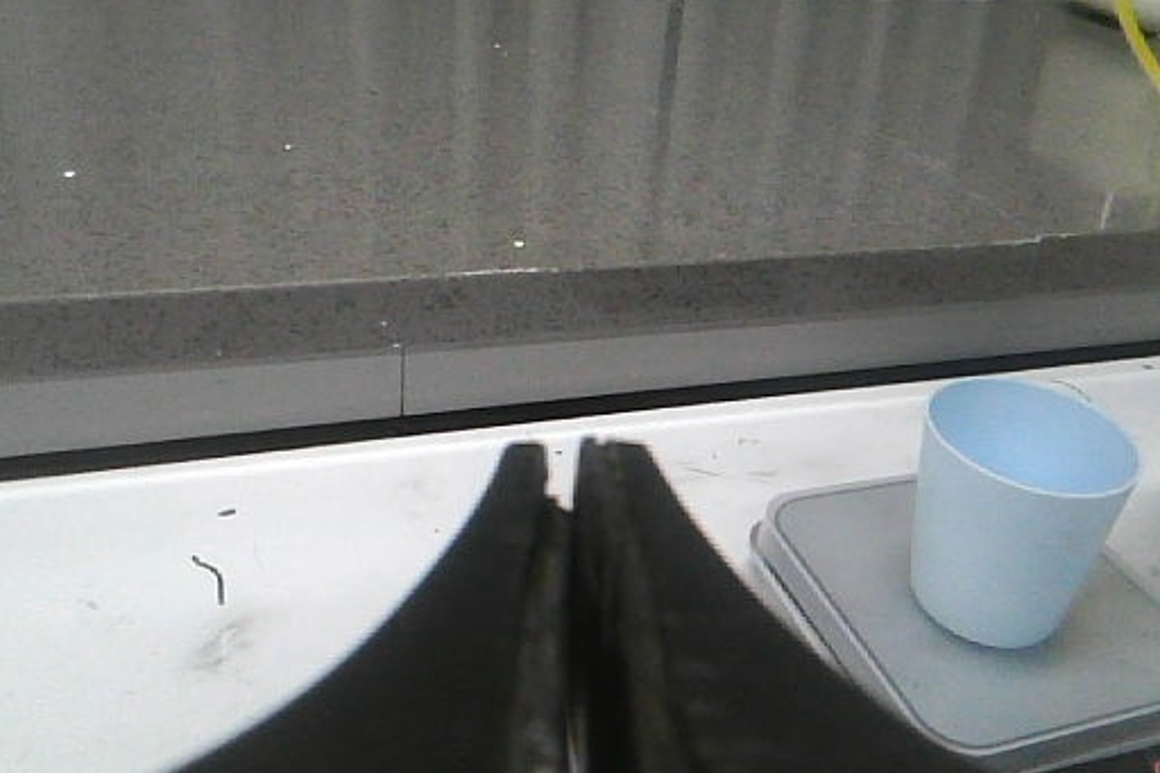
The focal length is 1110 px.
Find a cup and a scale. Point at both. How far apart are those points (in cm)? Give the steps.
Cup: at (1004, 574), depth ≈ 40.4 cm
Scale: at (1111, 717), depth ≈ 40.2 cm
Offset in the image plane ≈ 6.2 cm
Depth offset = 40.4 - 40.2 = 0.2 cm
Straight-line distance = sqrt(offset in the image plane^2 + depth offset^2) = sqrt(6.2^2 + 0.2^2) = 6.2 cm
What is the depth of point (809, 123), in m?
0.833
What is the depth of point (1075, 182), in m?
0.751
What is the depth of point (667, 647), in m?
0.080
